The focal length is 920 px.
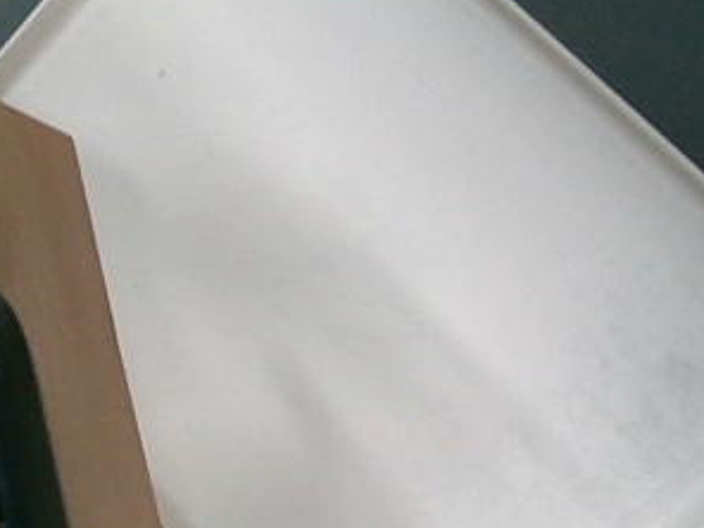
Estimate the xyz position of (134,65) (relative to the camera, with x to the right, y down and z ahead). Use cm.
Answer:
(-10.5, -9.5, 44.5)

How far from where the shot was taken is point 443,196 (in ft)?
1.30

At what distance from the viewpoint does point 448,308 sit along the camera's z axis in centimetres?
39.0

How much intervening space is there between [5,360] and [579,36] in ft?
1.00

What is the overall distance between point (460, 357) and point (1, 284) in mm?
218

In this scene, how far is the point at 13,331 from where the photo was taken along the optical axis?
148 mm

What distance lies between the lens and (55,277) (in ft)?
0.79

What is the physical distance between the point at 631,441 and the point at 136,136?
263 millimetres

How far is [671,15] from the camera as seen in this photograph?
0.38 meters

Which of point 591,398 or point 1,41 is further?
point 1,41

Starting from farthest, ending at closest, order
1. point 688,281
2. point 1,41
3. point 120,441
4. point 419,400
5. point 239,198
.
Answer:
1. point 1,41
2. point 239,198
3. point 419,400
4. point 688,281
5. point 120,441

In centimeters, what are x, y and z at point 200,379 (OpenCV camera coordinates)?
(-6.9, 5.3, 41.7)

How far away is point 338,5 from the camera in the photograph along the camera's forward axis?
1.371ft

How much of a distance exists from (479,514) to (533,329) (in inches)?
3.15

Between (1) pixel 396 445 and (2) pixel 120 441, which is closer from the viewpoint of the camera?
(2) pixel 120 441

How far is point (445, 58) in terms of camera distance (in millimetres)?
401

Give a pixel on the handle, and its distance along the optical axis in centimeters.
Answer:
(22, 524), 13.2 centimeters

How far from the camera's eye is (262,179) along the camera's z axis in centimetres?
42.0
